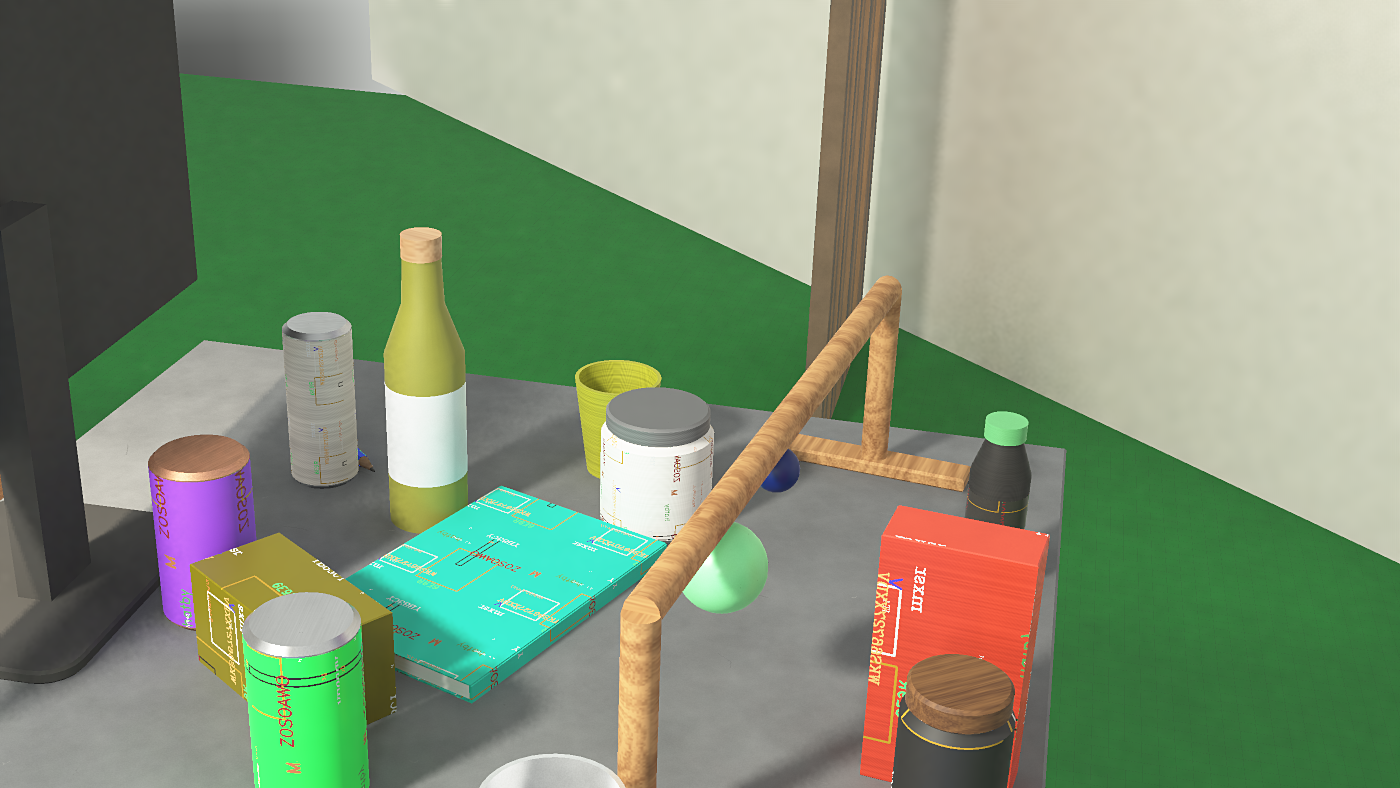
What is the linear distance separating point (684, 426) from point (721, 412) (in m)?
0.257

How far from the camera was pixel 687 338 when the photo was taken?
3911 millimetres

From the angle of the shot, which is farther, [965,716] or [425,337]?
[425,337]

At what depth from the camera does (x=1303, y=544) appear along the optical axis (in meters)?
3.138

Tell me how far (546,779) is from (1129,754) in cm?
180.2

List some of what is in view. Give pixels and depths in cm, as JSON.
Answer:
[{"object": "jar", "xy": [655, 460], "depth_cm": 128.6}]

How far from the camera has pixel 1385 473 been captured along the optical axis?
10.068 ft

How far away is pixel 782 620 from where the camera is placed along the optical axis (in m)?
1.229

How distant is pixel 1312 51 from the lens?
9.832ft

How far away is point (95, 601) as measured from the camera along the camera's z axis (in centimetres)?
120.0

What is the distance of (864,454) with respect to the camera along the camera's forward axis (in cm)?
144.1

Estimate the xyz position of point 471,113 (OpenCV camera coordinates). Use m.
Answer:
(-0.710, -0.872, 5.391)

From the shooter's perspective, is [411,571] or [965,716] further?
[411,571]

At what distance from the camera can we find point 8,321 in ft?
3.649

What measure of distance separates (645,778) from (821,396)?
1.083ft

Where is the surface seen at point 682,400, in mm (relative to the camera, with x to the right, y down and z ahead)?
(-13, 5, 1329)

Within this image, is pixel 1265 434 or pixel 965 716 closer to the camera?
pixel 965 716

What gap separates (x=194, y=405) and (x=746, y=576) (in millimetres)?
679
